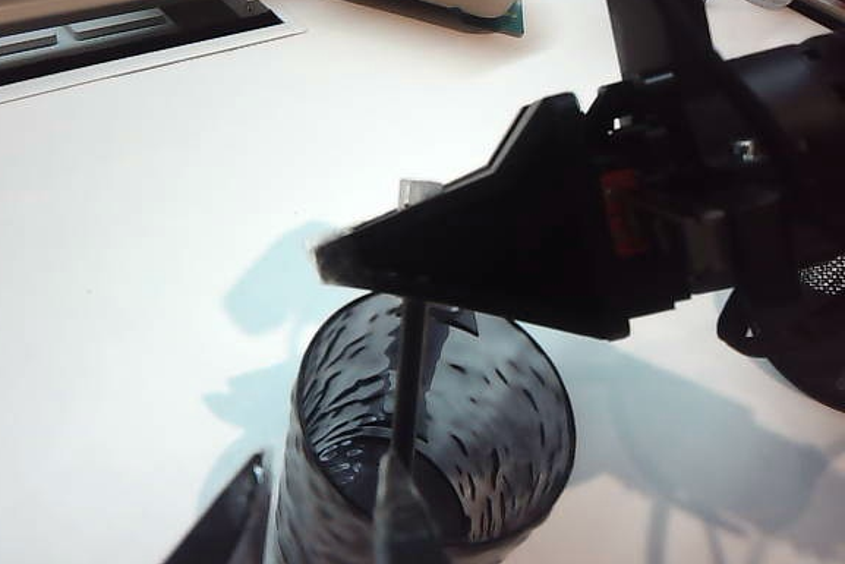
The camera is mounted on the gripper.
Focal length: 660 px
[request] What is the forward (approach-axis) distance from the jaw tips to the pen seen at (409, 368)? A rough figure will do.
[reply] About 3 inches
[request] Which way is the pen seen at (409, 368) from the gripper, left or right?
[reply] Right
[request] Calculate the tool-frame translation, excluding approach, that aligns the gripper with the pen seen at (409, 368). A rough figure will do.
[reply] Right: 1 inch, then down: 2 inches
